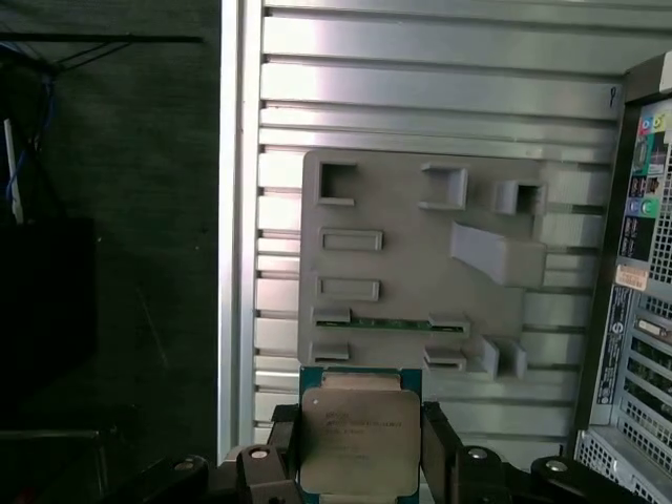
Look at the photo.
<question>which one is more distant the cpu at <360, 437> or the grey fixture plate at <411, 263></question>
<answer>The grey fixture plate</answer>
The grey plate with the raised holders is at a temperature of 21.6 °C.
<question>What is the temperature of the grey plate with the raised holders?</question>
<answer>21.6 °C</answer>
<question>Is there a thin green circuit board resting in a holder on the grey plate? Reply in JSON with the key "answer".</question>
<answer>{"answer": "yes"}</answer>
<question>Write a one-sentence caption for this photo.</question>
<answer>A gripper holds a computer processor over a ridged metal table beside a grey fixture plate.</answer>
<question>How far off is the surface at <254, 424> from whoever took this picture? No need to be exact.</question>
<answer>43 cm</answer>
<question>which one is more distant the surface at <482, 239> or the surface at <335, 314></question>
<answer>The surface at <335, 314></answer>
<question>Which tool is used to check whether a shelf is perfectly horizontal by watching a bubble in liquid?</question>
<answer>A spirit level</answer>
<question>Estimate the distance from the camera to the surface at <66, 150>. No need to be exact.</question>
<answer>122 cm</answer>
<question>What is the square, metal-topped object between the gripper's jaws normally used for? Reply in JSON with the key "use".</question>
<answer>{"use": "carrying out a computer's instructions and calculations"}</answer>
